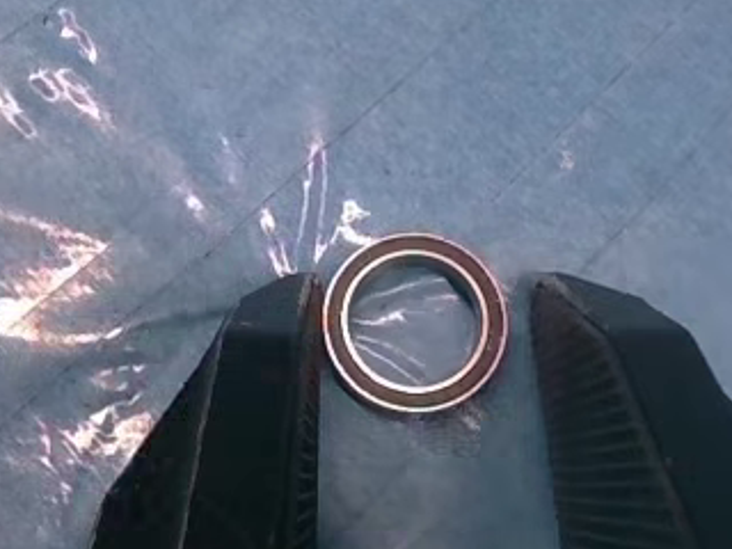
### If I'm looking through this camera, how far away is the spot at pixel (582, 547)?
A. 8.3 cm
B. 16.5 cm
A

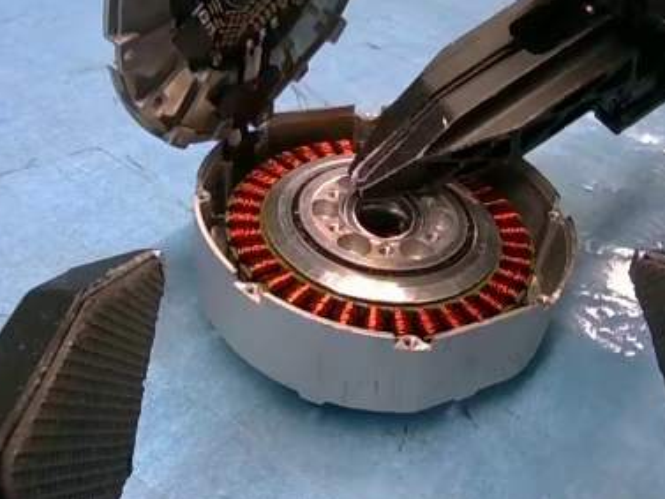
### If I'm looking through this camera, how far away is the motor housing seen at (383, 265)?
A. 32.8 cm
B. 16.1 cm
B

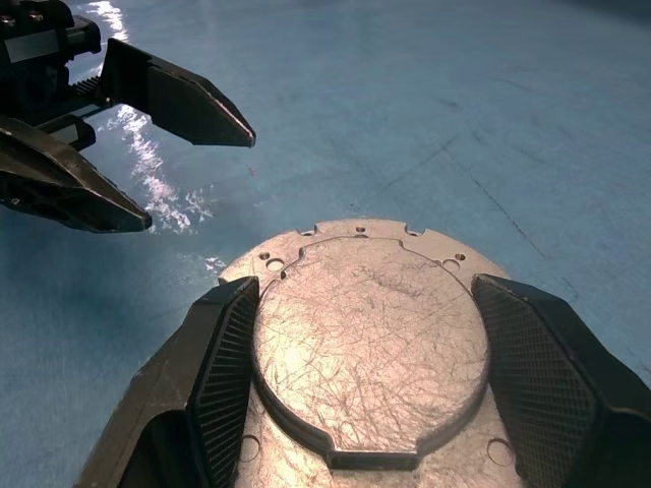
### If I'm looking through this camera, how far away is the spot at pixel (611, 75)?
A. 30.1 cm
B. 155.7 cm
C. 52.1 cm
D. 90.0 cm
A

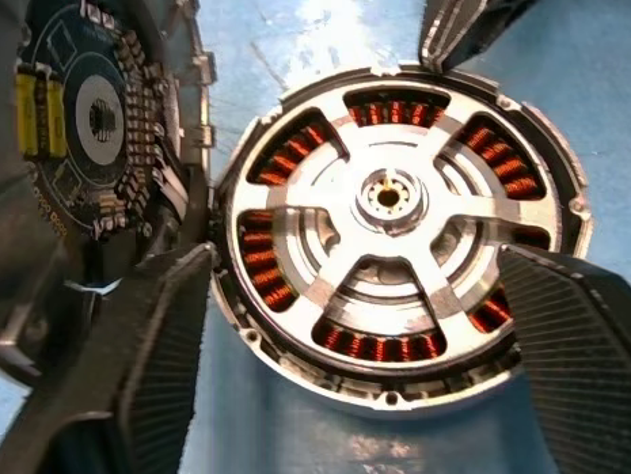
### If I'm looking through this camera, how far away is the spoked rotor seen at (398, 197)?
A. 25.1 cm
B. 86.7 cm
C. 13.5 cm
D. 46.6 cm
C

